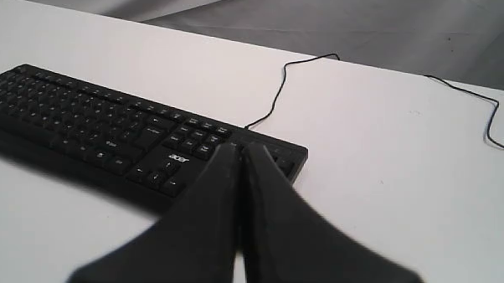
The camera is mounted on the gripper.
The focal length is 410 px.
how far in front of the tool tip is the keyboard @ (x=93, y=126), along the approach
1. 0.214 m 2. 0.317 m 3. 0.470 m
2
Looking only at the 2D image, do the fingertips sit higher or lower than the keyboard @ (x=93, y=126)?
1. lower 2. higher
1
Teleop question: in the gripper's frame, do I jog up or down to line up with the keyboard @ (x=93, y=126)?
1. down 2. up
1
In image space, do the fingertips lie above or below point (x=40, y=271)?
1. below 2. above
2
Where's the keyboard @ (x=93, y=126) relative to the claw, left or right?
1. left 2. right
1
